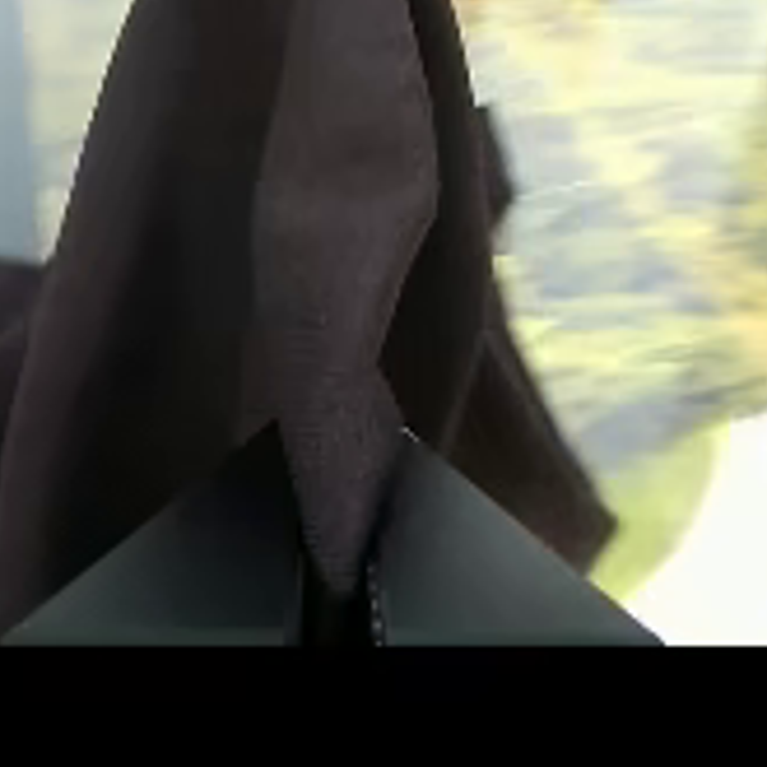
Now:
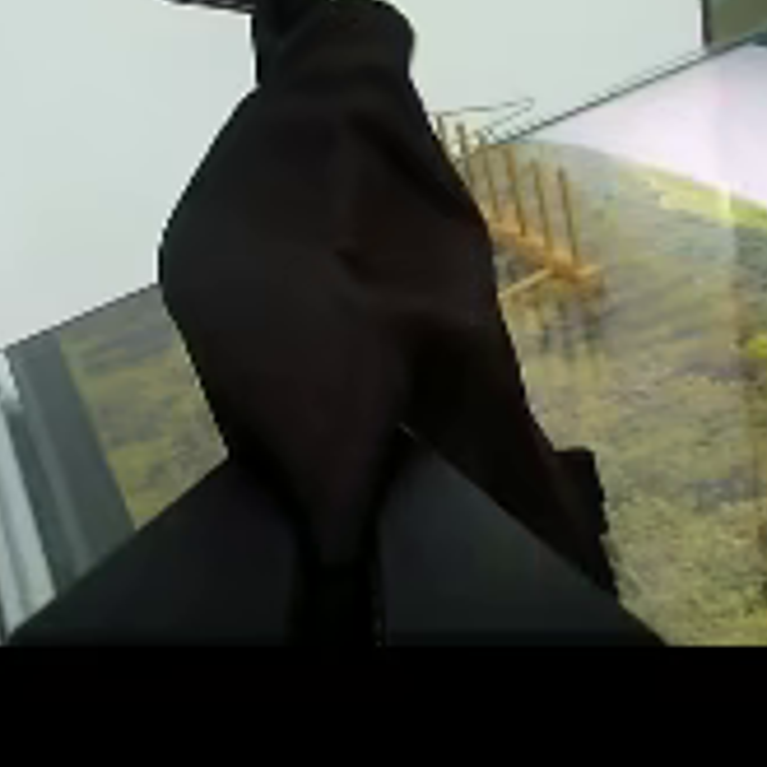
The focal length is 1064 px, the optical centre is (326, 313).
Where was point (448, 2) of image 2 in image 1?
out of view
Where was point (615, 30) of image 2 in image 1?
out of view
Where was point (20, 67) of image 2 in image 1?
out of view
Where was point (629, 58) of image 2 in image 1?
out of view
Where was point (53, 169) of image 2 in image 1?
out of view
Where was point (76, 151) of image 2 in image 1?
out of view
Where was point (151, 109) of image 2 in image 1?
out of view
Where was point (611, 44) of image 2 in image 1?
out of view
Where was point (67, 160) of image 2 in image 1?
out of view
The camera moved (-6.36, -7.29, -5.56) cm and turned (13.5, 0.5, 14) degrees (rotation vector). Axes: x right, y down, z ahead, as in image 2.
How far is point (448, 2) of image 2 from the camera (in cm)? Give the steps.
Same point in image 1: out of view, so can't triangulate
Depth by eye ~ 107.8 cm
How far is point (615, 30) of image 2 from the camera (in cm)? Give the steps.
Same point in image 1: out of view, so can't triangulate
Depth by eye ~ 116.4 cm
